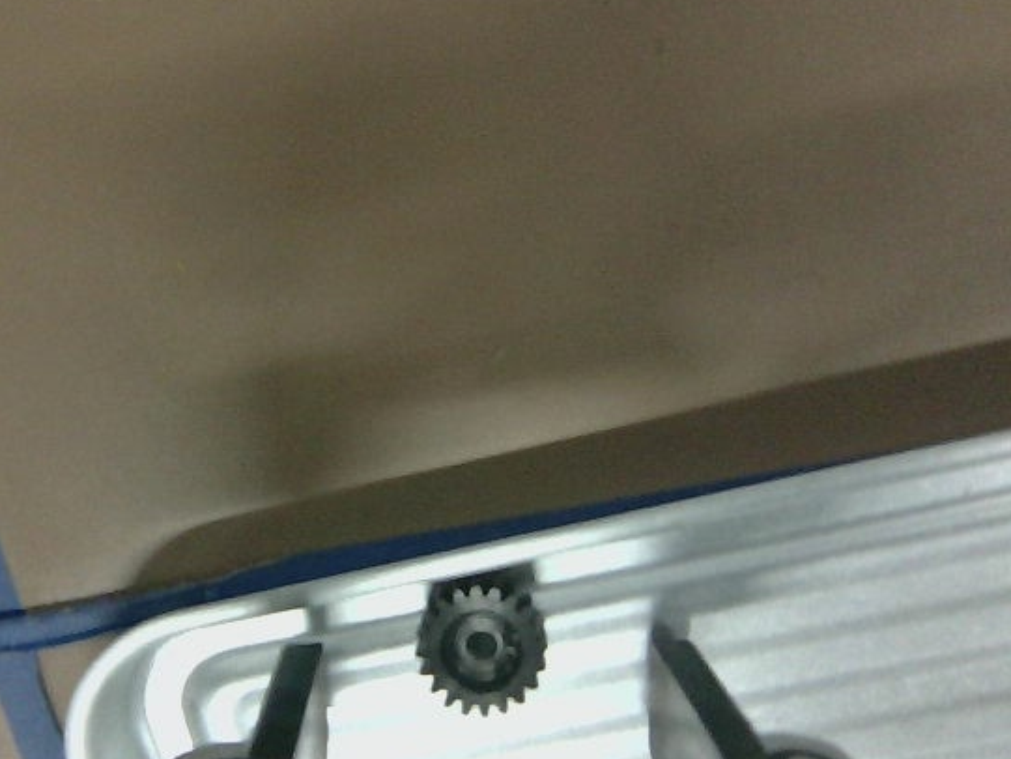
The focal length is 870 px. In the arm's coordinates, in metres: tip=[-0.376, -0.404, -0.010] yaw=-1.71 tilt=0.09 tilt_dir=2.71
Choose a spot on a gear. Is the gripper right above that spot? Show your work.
Gear: pixel (481, 638)
Going straight down, the gripper lands at: (484, 688)
Error right in the image ≈ -0.001 m
Error up in the image ≈ 0.017 m
Image right, in the arm's axes = (cos(yaw), sin(yaw)) = (cos(-1.71), sin(-1.71)) = (-0.139, -0.990)
Image up, in the arm's axes = (-sin(yaw), cos(yaw)) = (0.990, -0.139)
Move = error right × image right + error up × image up = -0.001 × (-0.139, -0.990) + 0.017 × (0.990, -0.139) = (0.017, -0.001) m
Target = tip + move = (-0.376, -0.404) + (0.017, -0.001) = (-0.359, -0.405) m
Length of the move = √(0.017² + (-0.001)²) = 0.017 m
Lined up (within 0.02 m)? 0.017 < 0.02, so yes
